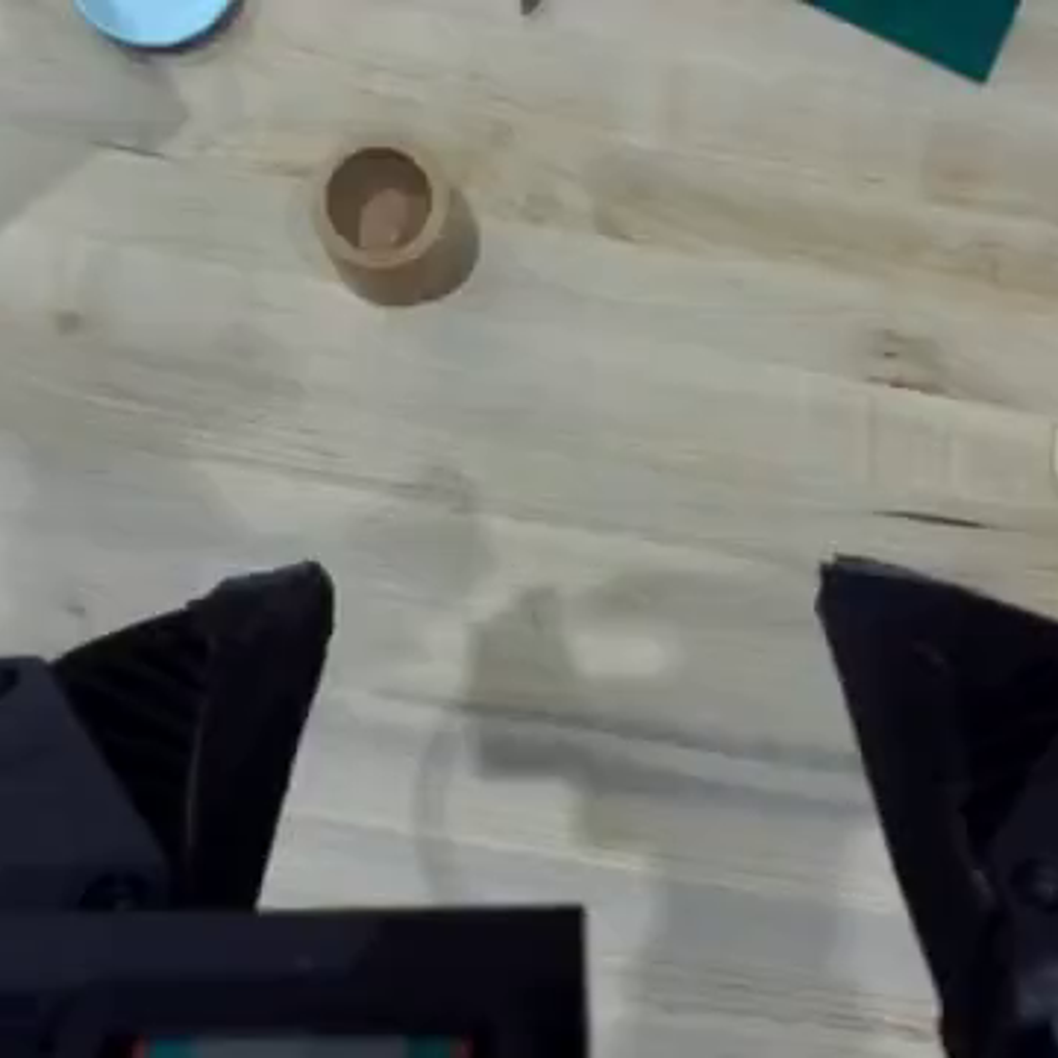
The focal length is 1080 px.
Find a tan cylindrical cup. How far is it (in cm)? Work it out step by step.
Position in the image: (395, 221)
Edges: (356, 148), (431, 298)
Size in the image = sqrt((431 - 356)^2 + (298 - 148)^2) = 168 px
True size ≈ 6.9 cm
Depth = focal length * true size / size in the image = 1080 * 6.9 / 168 = 44.4 cm
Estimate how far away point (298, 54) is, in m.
0.500
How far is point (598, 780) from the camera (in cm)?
47.7
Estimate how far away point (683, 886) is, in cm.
47.5
